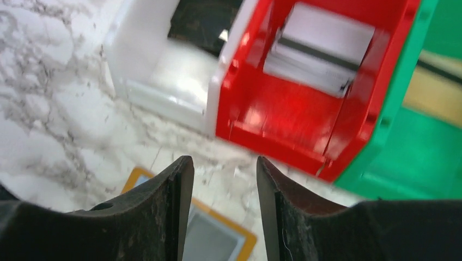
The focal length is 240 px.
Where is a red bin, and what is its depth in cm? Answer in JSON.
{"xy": [305, 127], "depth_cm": 25.7}
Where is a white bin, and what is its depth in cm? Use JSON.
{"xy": [167, 74], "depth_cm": 28.8}
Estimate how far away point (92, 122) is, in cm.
29.5
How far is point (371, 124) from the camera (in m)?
0.174
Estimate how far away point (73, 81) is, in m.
0.306
